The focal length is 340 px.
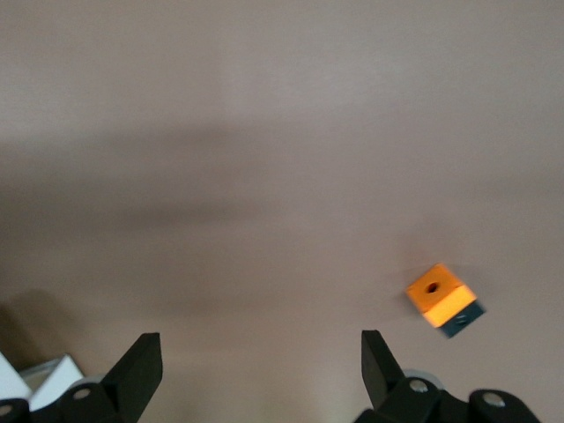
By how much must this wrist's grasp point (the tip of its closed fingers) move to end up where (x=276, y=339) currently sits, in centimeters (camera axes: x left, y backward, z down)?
(0.3, -43.1, 16.2)

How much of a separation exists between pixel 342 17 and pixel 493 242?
423 millimetres

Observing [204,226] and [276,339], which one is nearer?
[204,226]

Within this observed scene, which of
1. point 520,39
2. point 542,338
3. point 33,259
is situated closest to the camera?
point 520,39

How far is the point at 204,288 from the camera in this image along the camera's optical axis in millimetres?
557

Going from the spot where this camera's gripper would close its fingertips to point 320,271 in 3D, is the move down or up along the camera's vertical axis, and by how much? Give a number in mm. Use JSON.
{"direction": "down", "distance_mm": 37}

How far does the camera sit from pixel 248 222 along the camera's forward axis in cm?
52.6

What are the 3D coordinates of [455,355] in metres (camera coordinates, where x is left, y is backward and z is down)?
(-0.316, -0.624, 0.264)

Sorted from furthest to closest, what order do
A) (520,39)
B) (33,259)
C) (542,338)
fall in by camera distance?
(542,338)
(33,259)
(520,39)

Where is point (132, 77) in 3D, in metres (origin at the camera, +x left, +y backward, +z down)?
(0.204, -0.457, -0.182)

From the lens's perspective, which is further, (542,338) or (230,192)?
(542,338)

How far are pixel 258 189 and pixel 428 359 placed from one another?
0.445m

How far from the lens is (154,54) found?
0.449 metres

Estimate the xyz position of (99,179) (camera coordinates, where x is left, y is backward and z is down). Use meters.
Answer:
(0.270, -0.495, -0.049)

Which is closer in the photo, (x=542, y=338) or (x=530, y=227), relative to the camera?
(x=530, y=227)

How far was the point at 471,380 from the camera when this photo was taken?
645mm

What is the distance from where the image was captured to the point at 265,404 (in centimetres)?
63.9

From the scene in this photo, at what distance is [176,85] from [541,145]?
1.780 feet

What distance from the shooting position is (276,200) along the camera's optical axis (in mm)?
518

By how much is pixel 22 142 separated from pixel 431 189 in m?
0.600

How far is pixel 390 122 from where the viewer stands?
0.491 metres

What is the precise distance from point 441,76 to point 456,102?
0.044m

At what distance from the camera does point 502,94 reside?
0.486m

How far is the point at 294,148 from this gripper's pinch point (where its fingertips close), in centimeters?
36.7

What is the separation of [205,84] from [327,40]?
17.4cm

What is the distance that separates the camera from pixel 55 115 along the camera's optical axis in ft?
1.530

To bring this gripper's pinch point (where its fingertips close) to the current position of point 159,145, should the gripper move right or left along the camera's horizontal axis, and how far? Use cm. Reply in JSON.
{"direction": "left", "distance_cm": 16.6}
